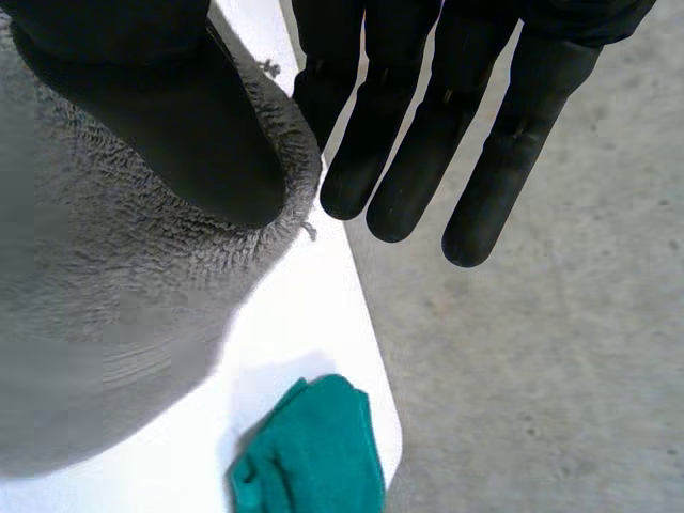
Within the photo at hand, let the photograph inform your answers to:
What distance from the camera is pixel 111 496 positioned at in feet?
0.86

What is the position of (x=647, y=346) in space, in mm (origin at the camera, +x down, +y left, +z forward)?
(130, -428, 578)

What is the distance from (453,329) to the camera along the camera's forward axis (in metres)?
0.68

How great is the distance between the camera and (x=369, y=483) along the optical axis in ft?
1.54

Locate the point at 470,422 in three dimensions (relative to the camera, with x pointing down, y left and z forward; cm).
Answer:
(28.0, -21.8, 69.1)

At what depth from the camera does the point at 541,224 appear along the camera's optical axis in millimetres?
607

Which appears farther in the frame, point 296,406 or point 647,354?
point 647,354

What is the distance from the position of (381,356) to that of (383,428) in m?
0.12

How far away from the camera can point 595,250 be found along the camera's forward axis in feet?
1.92

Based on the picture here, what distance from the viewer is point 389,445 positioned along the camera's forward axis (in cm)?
67.4

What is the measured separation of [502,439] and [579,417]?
12.1 cm

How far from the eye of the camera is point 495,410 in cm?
67.2

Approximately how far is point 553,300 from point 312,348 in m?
0.36

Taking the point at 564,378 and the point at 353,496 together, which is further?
the point at 564,378

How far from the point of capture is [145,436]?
292 mm

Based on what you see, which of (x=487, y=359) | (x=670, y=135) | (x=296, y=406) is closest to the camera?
(x=296, y=406)

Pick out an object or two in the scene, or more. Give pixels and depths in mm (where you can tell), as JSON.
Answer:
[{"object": "towel", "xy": [97, 278]}, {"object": "teal cloth", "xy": [311, 454], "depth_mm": 357}]

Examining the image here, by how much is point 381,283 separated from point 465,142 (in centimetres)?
26.2
